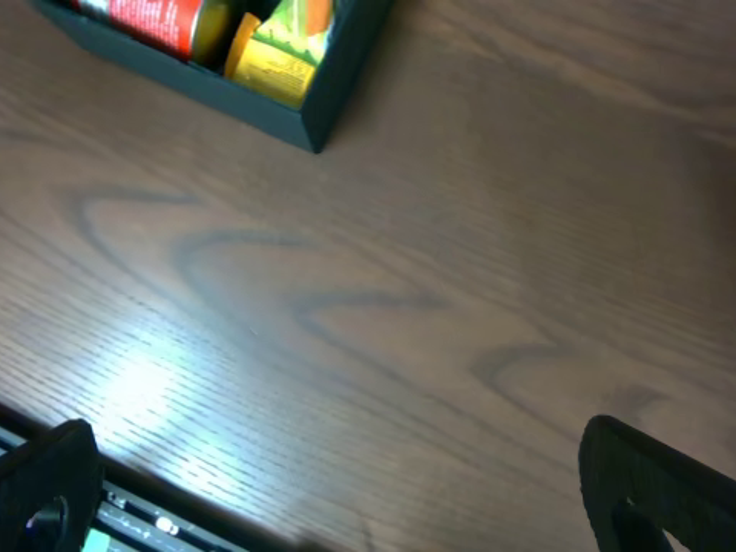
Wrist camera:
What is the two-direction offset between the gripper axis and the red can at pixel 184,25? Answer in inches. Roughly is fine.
4 inches left, then 3 inches up
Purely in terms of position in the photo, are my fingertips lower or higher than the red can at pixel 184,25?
lower
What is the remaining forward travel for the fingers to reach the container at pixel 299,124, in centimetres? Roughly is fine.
approx. 25 centimetres
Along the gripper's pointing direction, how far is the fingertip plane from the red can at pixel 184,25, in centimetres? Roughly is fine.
approx. 27 centimetres
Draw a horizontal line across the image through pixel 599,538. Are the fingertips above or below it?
above
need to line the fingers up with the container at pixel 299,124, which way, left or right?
left
